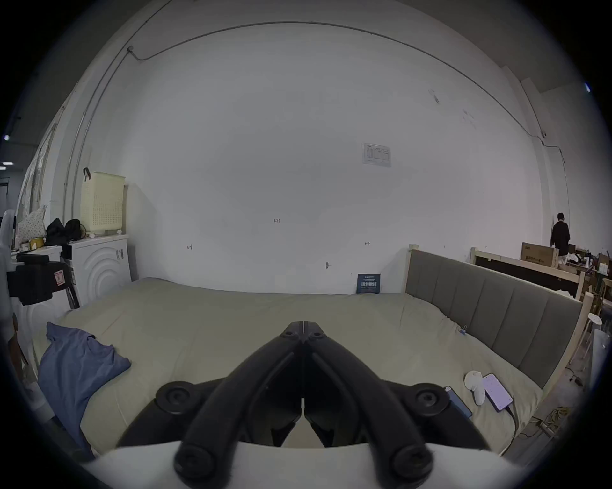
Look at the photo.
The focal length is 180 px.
Query: What depth does the camera see the point at [212, 208] at?
Result: The distance from the camera to the point at [212, 208] is 43.1 inches.
Query: does the camera sit more than 20 inches from the point at [214, 140]
Return a boolean.
Result: True
Query: Which one is more distant from the lens: the point at [230, 369] or the point at [256, 347]?
Result: As for the point at [230, 369] and the point at [256, 347], the farther away is the point at [256, 347].
